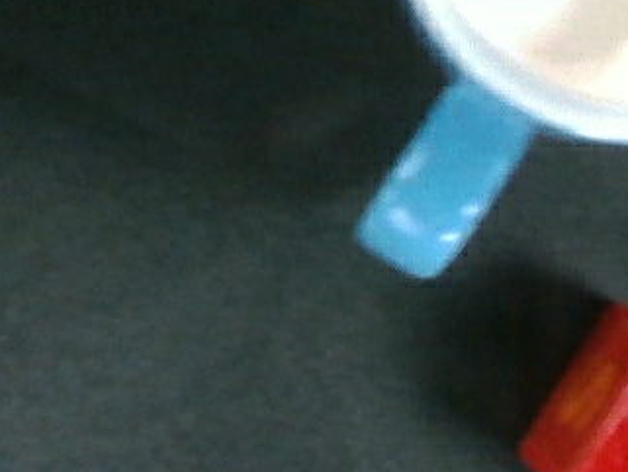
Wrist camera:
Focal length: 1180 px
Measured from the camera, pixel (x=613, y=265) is 20.5 centimetres away.
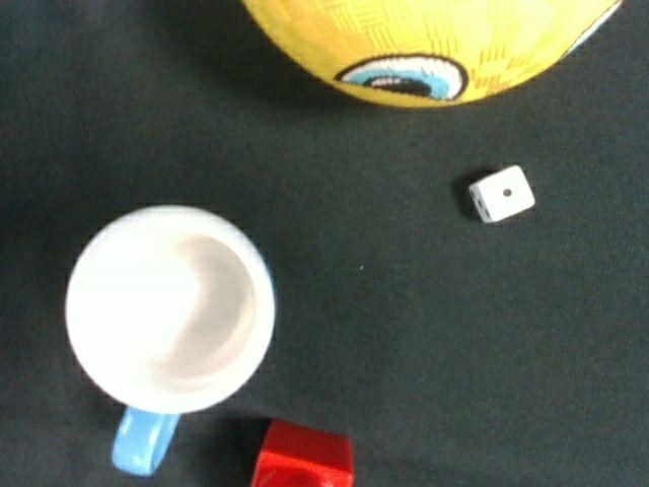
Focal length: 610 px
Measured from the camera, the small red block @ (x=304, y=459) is 20.3 centimetres away.
